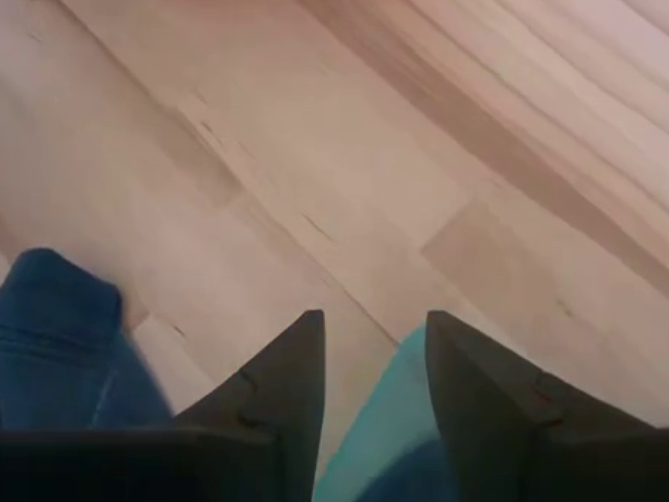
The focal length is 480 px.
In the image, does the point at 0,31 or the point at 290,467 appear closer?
the point at 290,467

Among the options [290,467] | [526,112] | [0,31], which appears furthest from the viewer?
[0,31]

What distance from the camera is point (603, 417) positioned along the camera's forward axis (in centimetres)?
6.2

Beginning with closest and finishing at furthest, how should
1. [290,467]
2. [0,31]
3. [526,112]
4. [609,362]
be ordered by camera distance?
[290,467] → [609,362] → [526,112] → [0,31]

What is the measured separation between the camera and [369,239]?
0.283 m

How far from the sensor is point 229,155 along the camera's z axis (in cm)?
30.0

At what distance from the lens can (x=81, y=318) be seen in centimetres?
25.9

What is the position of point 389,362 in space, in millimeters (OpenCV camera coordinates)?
(31, 62, 267)

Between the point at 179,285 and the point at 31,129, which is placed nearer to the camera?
the point at 179,285

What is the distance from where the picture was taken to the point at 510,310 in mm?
268

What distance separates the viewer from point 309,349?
85mm

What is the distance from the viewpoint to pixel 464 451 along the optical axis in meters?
0.088

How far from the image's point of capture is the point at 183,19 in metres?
0.323

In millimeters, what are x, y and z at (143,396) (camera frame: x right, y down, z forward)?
(-107, 82, 267)

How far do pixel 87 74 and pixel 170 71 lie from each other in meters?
0.058

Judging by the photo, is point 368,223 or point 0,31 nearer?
point 368,223

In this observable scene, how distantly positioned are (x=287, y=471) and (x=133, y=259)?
258 mm

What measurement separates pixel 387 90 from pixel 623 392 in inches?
8.67

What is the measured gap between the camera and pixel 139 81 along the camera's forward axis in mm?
317

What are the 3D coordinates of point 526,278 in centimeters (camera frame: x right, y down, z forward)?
(11.0, 1.6, 27.1)

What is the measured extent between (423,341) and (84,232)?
21.7cm

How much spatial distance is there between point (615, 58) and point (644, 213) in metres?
0.100

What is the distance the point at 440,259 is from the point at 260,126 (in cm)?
13.9
